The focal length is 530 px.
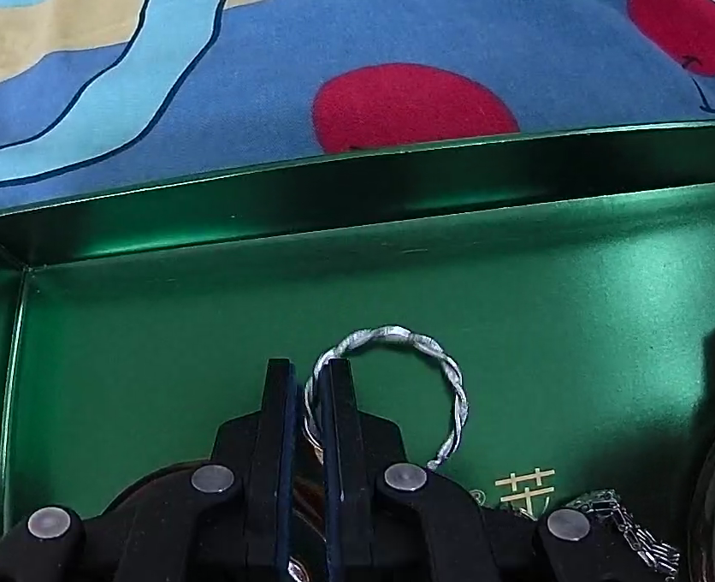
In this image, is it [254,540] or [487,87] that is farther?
[487,87]

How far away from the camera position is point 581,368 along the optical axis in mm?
130

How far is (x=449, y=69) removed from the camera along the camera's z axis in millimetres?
170

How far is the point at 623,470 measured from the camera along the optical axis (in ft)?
0.385

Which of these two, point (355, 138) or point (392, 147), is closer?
point (392, 147)

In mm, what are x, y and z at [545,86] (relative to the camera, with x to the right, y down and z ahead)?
(66, -69, 165)

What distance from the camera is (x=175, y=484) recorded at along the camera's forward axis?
7.8 centimetres

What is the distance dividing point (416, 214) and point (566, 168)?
4.5 cm

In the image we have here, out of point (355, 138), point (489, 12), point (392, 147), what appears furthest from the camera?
point (489, 12)

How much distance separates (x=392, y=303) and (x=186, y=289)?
0.193ft

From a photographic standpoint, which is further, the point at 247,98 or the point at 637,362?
the point at 247,98

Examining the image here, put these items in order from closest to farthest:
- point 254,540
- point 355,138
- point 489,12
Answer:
point 254,540 < point 355,138 < point 489,12

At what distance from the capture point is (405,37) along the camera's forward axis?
178 millimetres

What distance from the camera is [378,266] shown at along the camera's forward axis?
0.476 ft

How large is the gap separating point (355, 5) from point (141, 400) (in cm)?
16.6

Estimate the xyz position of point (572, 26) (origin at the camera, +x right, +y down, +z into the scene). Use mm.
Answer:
(86, -99, 174)

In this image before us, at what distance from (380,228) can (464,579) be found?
0.338ft

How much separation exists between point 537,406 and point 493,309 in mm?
29

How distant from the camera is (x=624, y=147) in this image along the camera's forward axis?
0.128m

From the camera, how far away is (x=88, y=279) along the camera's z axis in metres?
0.148

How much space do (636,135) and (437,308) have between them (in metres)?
0.073

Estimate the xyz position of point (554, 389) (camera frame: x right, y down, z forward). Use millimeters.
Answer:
(51, 26, 128)

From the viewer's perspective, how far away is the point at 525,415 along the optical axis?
126mm
